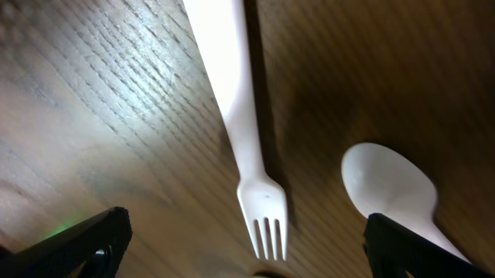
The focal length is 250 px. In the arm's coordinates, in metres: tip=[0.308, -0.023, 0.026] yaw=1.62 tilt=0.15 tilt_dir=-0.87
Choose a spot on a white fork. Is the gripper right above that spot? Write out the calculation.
White fork: at (217, 16)
Spot straight below the gripper: (254, 172)
Error right in the picture: about -0.016 m
Error up in the picture: about 0.070 m
Picture right, in the arm's axes = (cos(yaw), sin(yaw)) = (cos(1.62), sin(1.62)) = (-0.049, 0.999)
Picture up, in the arm's axes = (-sin(yaw), cos(yaw)) = (-0.999, -0.049)
Move = error right * picture right + error up * picture up = -0.016 * (-0.049, 0.999) + 0.070 * (-0.999, -0.049) = (-0.069, -0.019) m
Target = tip + move = (0.308, -0.023) + (-0.069, -0.019) = (0.239, -0.042) m
Distance to move = sqrt((-0.069)^2 + (-0.019)^2) = 0.072 m
Lined up (within 0.02 m)? 0.072 >= 0.02, so no
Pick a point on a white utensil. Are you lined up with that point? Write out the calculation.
White utensil: at (390, 189)
Spot straight below the gripper: (254, 172)
Error right in the picture: about 0.064 m
Error up in the picture: about -0.001 m
Picture right, in the arm's axes = (cos(yaw), sin(yaw)) = (cos(1.62), sin(1.62)) = (-0.049, 0.999)
Picture up, in the arm's axes = (-sin(yaw), cos(yaw)) = (-0.999, -0.049)
Move = error right * picture right + error up * picture up = 0.064 * (-0.049, 0.999) + (-0.001) * (-0.999, -0.049) = (-0.002, 0.064) m
Target = tip + move = (0.308, -0.023) + (-0.002, 0.064) = (0.306, 0.041) m
Distance to move = sqrt((-0.002)^2 + 0.064^2) = 0.064 m
Lined up (within 0.02 m)? 0.064 >= 0.02, so no
